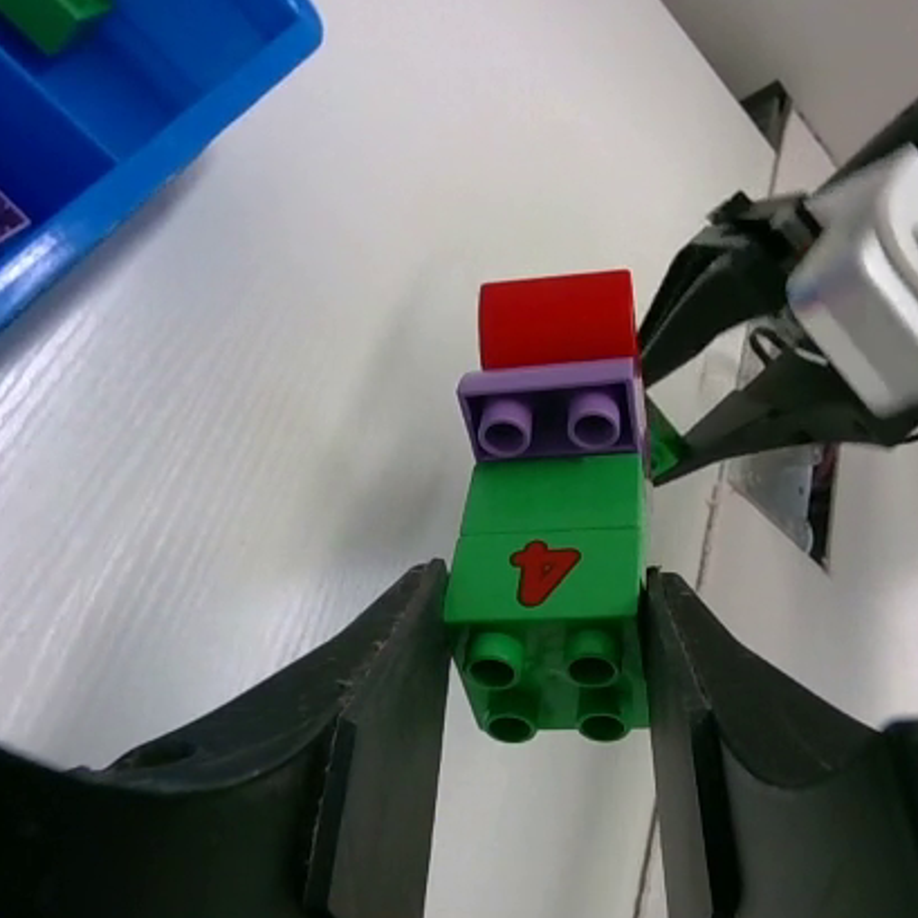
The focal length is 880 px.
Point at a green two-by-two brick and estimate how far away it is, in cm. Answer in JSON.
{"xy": [551, 665], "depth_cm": 14.3}
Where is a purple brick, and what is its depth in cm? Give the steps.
Pixel: (551, 411)
Endpoints: (464, 415), (641, 404)
Apparent size = sqrt((641 - 464)**2 + (415 - 404)**2) = 177 px
Real size ~ 3.3 cm
Depth = focal length * real size / apparent size = 880 * 3.3 / 177 = 16.4 cm
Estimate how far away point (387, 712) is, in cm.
9.8
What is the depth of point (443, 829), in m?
0.36
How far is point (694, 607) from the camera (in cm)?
12.3
